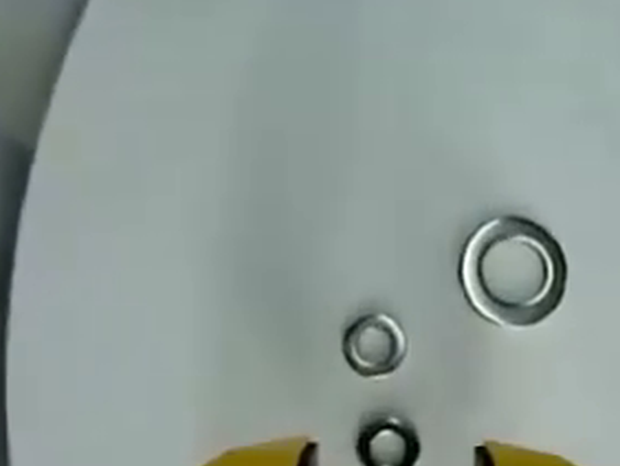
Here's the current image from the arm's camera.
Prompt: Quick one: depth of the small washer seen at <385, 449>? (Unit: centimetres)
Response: Around 13 centimetres.

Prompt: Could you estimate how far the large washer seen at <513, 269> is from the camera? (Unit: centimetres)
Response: 14 centimetres or so.

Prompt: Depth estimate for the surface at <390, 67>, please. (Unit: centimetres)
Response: Around 17 centimetres.

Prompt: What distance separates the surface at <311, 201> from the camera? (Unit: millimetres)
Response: Approximately 161 millimetres.

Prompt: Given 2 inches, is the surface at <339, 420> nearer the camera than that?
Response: no

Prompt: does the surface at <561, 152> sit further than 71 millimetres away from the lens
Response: yes

